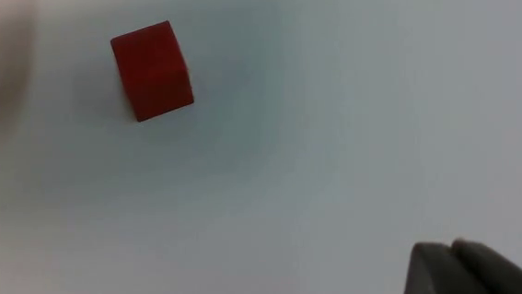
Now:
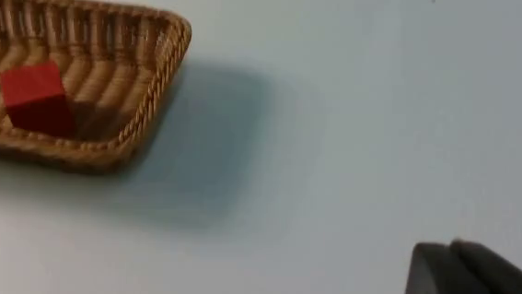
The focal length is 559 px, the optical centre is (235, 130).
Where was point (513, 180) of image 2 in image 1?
[449, 58]
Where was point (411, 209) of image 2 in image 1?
[353, 116]
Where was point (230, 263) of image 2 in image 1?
[178, 224]
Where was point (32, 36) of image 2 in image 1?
out of view
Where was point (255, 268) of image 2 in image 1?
[206, 223]
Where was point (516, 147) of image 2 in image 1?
[447, 21]
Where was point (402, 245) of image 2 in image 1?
[351, 158]
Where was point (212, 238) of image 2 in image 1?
[153, 202]
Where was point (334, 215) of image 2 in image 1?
[276, 143]
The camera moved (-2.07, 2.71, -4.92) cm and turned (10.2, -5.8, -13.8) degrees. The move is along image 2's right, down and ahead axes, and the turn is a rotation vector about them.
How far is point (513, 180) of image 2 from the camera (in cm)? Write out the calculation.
In image 1: (449, 58)
Lens distortion: small
Without the rotation = (449, 58) rotated by (-10.2, 5.8, 13.8) degrees = (516, 219)
Parallax in y = 219 − 180 = 39 px
Pixels from centre = 219 − 130 = 89 px
Depth = (focal length × move down − pixels from centre × move ahead) / parallax = (559 × 2.71 − 89 × (-4.92)) / 39 = (1514.89 − (-437.88)) / 39 = 1952.77 / 39 = 50.1 cm
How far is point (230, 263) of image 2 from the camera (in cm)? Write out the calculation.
In image 1: (178, 224)
Lens distortion: small
Without the rotation = (178, 224) rotated by (-10.2, 5.8, 13.8) degrees = (199, 318)
Parallax in y = 318 − 263 = 55 px
Pixels from centre = 318 − 130 = 188 px
Depth = (focal length × move down − pixels from centre × move ahead) / parallax = (559 × 2.71 − 188 × (-4.92)) / 55 = (1514.89 − (-924.96)) / 55 = 2439.85 / 55 = 44.4 cm
